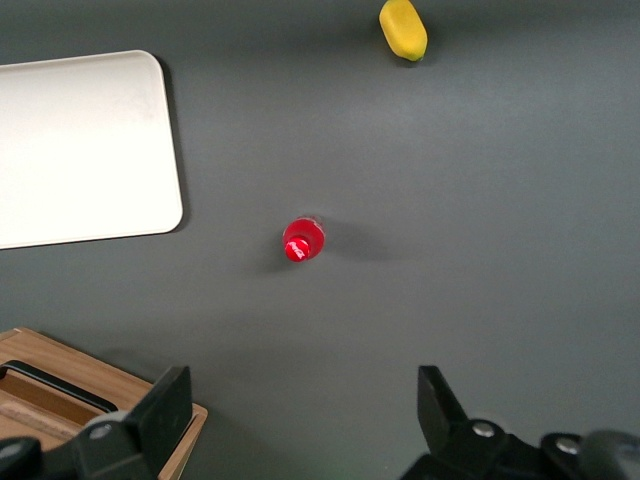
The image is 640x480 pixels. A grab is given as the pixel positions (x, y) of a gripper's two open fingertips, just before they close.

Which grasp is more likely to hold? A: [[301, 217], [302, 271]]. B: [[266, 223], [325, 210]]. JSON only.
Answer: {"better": "A", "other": "misses"}

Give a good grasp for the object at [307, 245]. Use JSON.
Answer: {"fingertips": [[279, 229], [325, 254]]}

